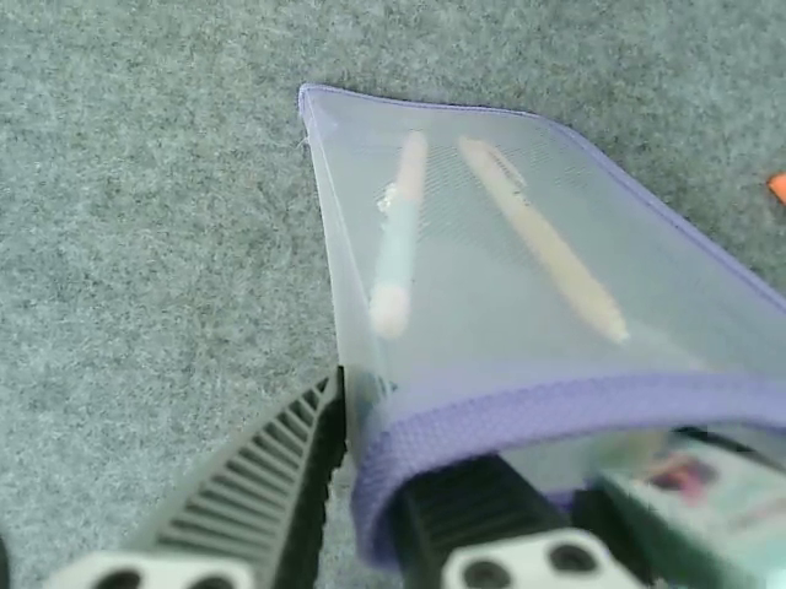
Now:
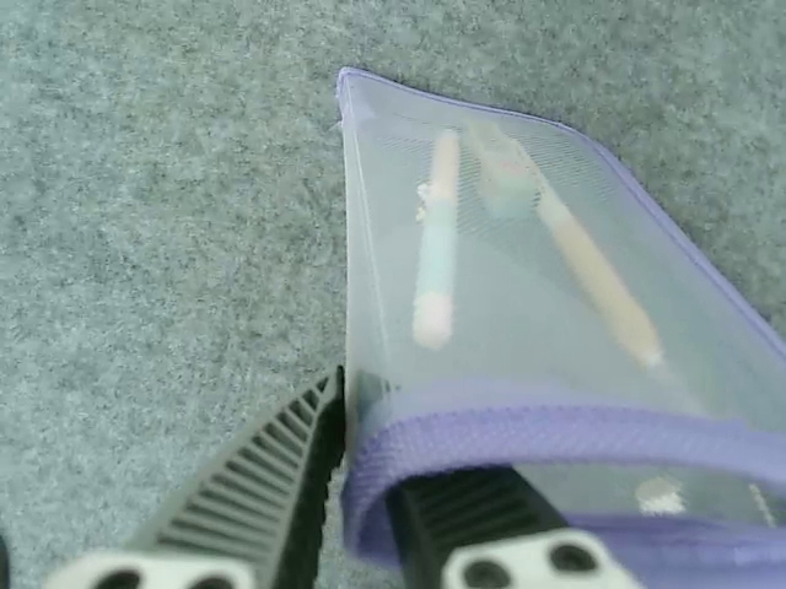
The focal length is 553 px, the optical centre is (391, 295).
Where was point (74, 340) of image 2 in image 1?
[42, 360]
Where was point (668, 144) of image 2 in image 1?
[621, 119]
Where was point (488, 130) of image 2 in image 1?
[436, 120]
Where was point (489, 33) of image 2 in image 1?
[431, 24]
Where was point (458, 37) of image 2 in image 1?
[401, 30]
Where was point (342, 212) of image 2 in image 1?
[299, 213]
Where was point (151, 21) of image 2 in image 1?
[93, 38]
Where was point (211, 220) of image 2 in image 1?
[169, 230]
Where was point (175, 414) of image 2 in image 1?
[148, 426]
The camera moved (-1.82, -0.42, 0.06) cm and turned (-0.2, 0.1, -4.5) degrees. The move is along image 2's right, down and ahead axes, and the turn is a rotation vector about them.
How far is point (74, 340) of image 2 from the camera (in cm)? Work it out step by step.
Match in image 1: (42, 360)
Lens distortion: small
With the camera's turn undone = (42, 360) rotated by (0.2, -0.1, 4.5) degrees = (37, 330)
Shift in x = 37 - 74 = -37 px
Pixels from centre = 37 - 391 = -354 px
Depth = (focal length × move right - pixels from centre × move ahead) / shift = (553 × (-1.82) - (-354) × 0.06) / (-37) = (-1006.46 - (-21.24)) / (-37) = -985.22 / (-37) = 26.6 cm
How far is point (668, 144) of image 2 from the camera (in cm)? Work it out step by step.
Match in image 1: (621, 119)
Lens distortion: small
With the camera's turn undone = (621, 119) rotated by (0.2, -0.1, 4.5) degrees = (633, 136)
Shift in x = 633 - 668 = -35 px
Pixels from centre = 633 - 391 = 242 px
Depth = (focal length × move right - pixels from centre × move ahead) / shift = (553 × (-1.82) - 242 × 0.06) / (-35) = (-1006.46 - 14.52) / (-35) = -1020.98 / (-35) = 29.2 cm
